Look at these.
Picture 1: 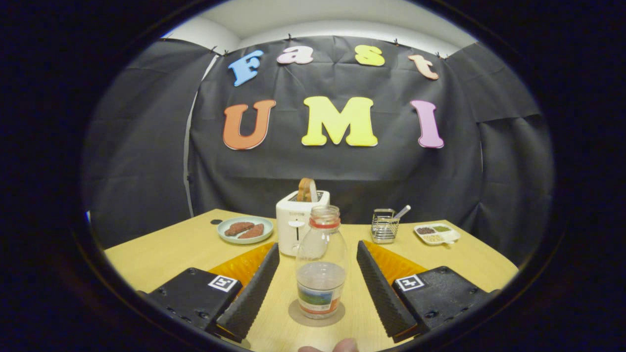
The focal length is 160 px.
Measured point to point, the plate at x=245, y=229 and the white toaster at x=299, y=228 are 28 centimetres apart.
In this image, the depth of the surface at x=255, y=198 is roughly 75 centimetres.
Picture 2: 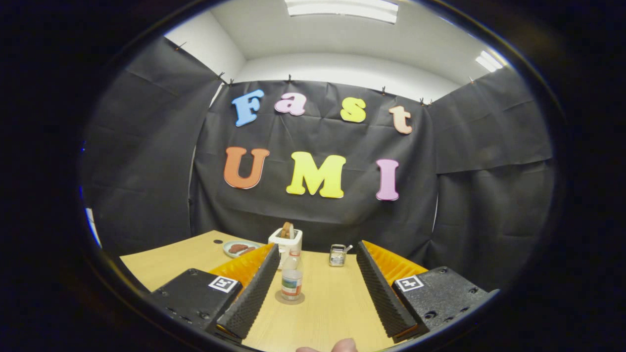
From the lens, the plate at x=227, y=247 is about 67 centimetres away.
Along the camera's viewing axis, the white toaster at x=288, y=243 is 57 centimetres out.
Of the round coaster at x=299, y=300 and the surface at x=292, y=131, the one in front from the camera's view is the round coaster at x=299, y=300.
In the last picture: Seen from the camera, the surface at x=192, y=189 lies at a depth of 99 centimetres.
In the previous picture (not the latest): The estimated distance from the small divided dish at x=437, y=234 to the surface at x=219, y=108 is 134 centimetres.
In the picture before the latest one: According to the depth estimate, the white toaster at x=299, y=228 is 35 centimetres from the camera.
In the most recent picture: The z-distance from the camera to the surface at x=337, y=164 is 100 centimetres.
